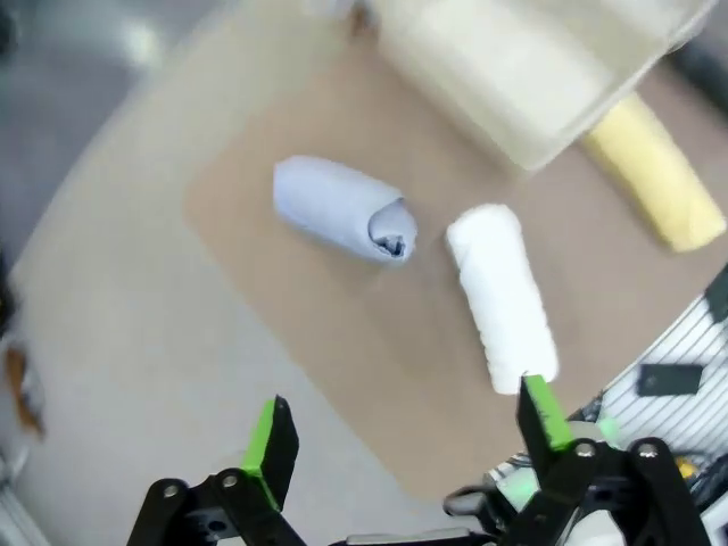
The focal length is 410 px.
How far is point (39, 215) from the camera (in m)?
1.670
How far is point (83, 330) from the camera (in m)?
1.648
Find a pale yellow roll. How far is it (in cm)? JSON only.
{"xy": [630, 142], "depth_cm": 39.2}
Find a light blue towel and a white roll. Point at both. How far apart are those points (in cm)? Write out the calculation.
Light blue towel: pixel (330, 199), depth ≈ 43.4 cm
White roll: pixel (484, 239), depth ≈ 42.3 cm
Gap across the image ≈ 16.8 cm
Depth gap = 43.4 - 42.3 = 1.1 cm
Total distance = √(gap across the image² + depth gap²) = √(16.8² + 1.1²) = 16.8 cm
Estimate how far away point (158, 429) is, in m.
1.602
